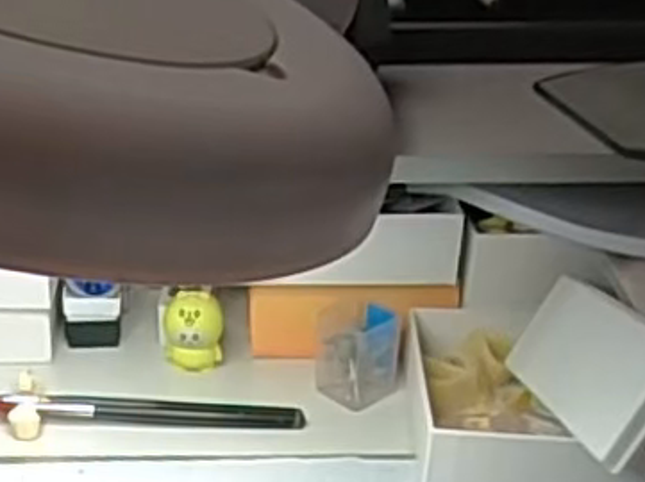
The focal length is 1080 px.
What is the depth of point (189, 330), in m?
0.606
